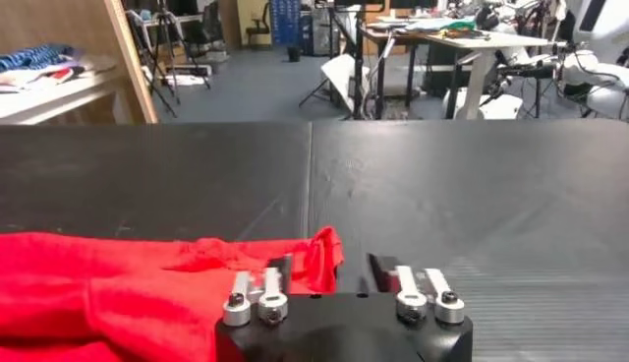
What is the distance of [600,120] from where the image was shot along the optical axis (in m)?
0.49

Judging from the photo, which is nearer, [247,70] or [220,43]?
[247,70]

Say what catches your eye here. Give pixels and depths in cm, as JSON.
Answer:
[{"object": "shirt", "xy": [109, 290], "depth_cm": 19.2}]

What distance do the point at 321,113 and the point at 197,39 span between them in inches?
153.04

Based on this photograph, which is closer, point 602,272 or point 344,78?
point 602,272

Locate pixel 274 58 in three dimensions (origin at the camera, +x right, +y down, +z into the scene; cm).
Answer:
(-75.2, -228.7, 579.8)

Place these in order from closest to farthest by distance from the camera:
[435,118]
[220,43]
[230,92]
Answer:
[435,118] → [230,92] → [220,43]

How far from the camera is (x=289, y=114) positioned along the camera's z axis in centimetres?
311.5

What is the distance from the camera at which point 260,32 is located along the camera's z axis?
23.085ft

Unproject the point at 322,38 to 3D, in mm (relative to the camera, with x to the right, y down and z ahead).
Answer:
(115, -2663, 5842)

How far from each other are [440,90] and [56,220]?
3.82 meters

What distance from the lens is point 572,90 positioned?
1503mm

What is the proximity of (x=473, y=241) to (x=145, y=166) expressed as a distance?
0.38m

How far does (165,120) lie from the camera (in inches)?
120.60

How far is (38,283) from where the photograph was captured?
0.21 m

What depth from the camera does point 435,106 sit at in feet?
10.32

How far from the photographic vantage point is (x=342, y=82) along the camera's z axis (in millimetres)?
3087

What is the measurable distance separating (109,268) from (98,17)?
1.38 m
